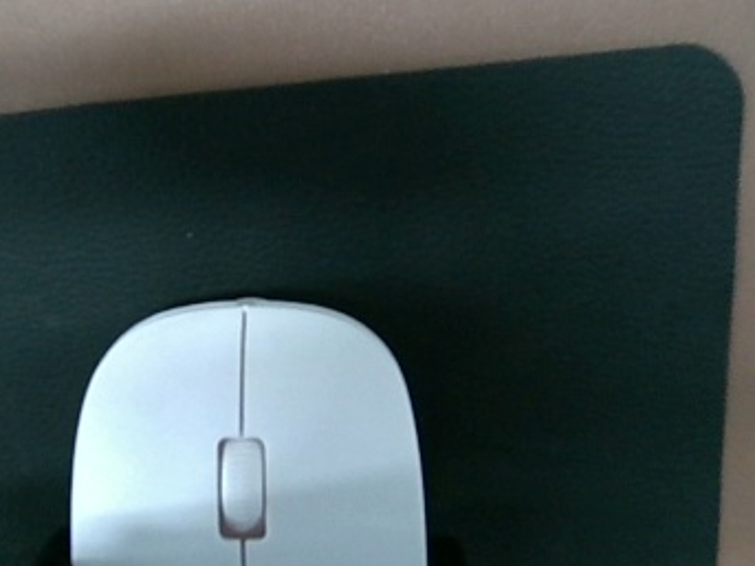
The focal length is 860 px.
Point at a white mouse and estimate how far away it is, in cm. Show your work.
Location: (249, 562)
Endpoints: (71, 540), (423, 533)
Apparent size = √((423 − 71)² + (540 − 533)²) = 352 px
Physical size ≈ 5.6 cm
Distance = focal length × physical size ÷ apparent size = 860 × 5.6 ÷ 352 = 13.7 cm
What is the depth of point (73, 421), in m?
0.16
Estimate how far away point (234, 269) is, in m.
0.15
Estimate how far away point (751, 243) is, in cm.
15.0
